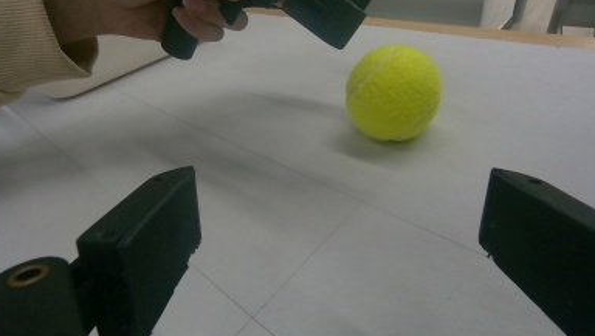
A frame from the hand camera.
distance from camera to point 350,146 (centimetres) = 25.3
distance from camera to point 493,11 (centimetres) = 147.4
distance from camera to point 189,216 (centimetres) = 9.1
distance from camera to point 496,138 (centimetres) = 23.7
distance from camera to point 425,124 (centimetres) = 22.8
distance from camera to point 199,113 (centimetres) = 32.8
